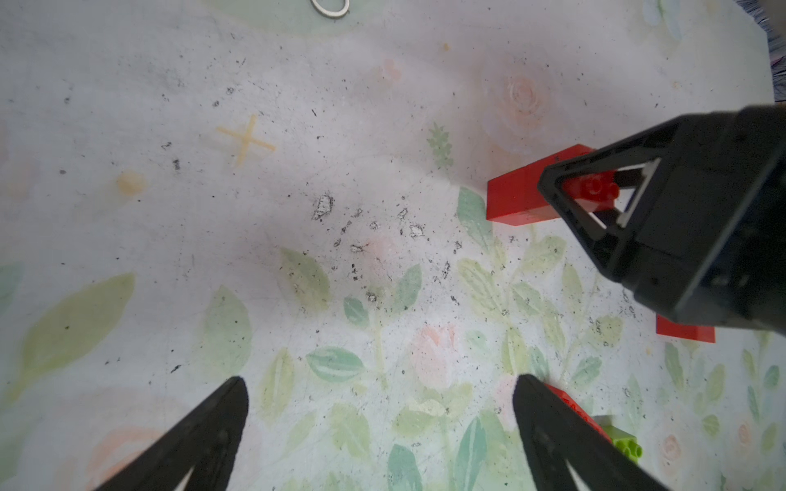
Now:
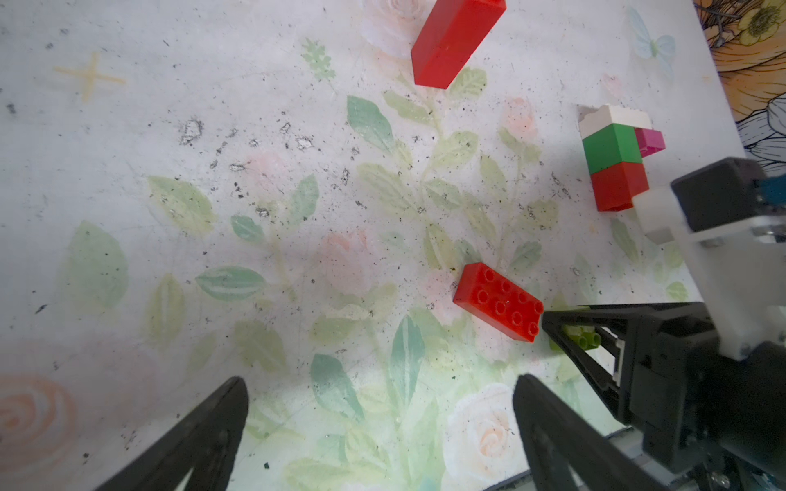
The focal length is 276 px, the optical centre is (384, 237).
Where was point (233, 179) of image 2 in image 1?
[351, 260]
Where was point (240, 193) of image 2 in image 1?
[355, 275]
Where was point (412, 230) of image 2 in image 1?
[493, 331]
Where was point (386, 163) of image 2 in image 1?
[482, 261]
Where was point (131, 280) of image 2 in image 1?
[253, 351]
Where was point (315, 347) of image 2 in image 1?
[395, 438]
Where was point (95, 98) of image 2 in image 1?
[247, 162]
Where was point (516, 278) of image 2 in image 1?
[575, 392]
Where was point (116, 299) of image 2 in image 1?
[238, 367]
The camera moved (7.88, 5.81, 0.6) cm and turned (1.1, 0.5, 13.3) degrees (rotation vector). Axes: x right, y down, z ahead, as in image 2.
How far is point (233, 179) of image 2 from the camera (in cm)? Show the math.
In image 1: (351, 260)
Lens distortion: small
Corrected for the turn = (351, 260) rotated by (-1.1, -0.5, -13.3) degrees = (355, 273)
Parallax in x = 355 - 233 = 122 px
Pixels from centre = 355 - 384 = -29 px
Depth = (focal length * move right - pixels from centre * move ahead) / parallax = (276 * 7.88 - (-29) * 0.6) / 122 = (2174.88 - (-17.4)) / 122 = 2192.28 / 122 = 18.0 cm
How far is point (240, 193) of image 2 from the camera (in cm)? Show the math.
In image 1: (355, 275)
Lens distortion: small
Corrected for the turn = (355, 275) rotated by (-1.1, -0.5, -13.3) degrees = (363, 286)
Parallax in x = 363 - 240 = 123 px
Pixels from centre = 363 - 384 = -21 px
Depth = (focal length * move right - pixels from centre * move ahead) / parallax = (276 * 7.88 - (-21) * 0.6) / 123 = (2174.88 - (-12.6)) / 123 = 2187.48 / 123 = 17.8 cm
